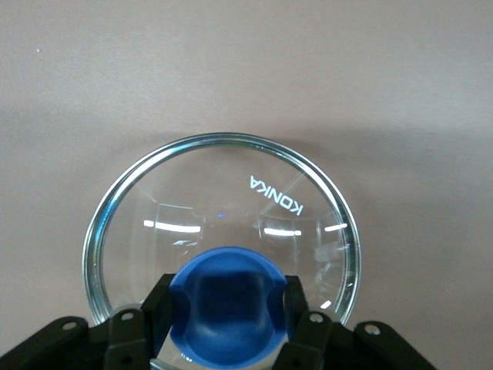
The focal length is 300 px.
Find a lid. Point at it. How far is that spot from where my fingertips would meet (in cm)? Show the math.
Where the fingertips would meet: pixel (230, 301), depth: about 16.4 cm
Lid: pixel (208, 192), depth: about 23.5 cm
Ahead = object depth - fingertip depth = 23.5 - 16.4 = 7.1 cm
Right of the fingertips: about -2.2 cm
Down from the fingertips: about -5.9 cm
Distance = sqrt(ahead^2 + right^2 + down^2) = sqrt(7.1^2 + (-2.2)^2 + (-5.9)^2) = 9.5 cm
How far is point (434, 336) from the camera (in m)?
0.28
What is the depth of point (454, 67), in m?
0.23
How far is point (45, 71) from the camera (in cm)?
23.4
